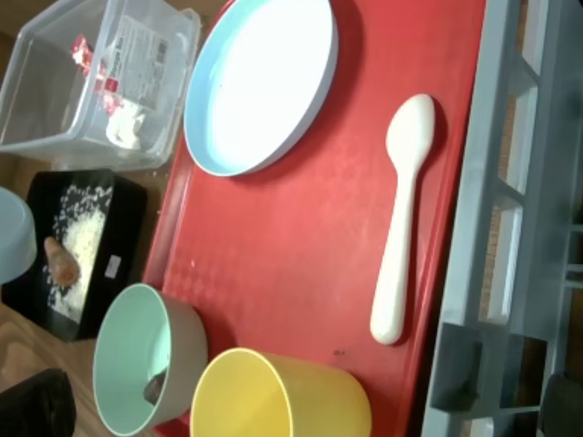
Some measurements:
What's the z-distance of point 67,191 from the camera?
65.4 cm
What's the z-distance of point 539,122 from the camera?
20.1 cm
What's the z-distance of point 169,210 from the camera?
48.2 cm
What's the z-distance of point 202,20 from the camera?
54.8 cm
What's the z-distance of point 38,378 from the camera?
8.7 cm
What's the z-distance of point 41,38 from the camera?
67.5 cm
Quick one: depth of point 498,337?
18.5 cm
